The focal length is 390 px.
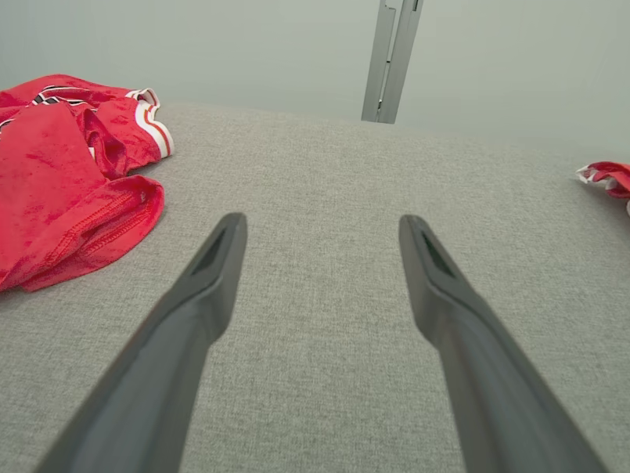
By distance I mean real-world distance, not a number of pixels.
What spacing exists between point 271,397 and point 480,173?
294mm

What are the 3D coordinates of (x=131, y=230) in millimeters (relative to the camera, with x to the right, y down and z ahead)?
(-125, -4, 258)

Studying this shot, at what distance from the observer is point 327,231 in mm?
281

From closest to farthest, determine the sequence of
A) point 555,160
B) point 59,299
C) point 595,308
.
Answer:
point 59,299 → point 595,308 → point 555,160

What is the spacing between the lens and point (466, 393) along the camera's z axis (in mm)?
68

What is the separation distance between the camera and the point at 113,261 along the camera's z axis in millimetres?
244

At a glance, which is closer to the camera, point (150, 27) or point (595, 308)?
point (595, 308)

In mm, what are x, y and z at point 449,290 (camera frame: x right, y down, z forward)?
(28, 11, 81)

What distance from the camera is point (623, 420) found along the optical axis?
20.0cm

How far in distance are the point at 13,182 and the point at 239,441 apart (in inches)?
8.14

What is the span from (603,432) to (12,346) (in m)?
0.307

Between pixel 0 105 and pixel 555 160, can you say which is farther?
pixel 555 160

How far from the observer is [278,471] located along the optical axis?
175 millimetres

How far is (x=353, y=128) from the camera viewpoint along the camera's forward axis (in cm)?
44.6

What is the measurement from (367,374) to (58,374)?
0.157 metres

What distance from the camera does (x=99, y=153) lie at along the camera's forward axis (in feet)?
0.901

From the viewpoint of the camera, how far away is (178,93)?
2.567ft

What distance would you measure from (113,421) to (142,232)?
22.3 centimetres

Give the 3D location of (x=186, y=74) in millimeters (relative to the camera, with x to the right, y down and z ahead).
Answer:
(-265, -336, 758)

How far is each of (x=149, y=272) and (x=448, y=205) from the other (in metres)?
0.236

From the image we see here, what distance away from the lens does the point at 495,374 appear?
0.065 m

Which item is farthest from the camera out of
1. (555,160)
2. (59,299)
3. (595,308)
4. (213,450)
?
(555,160)

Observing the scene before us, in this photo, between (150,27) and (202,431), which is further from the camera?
(150,27)
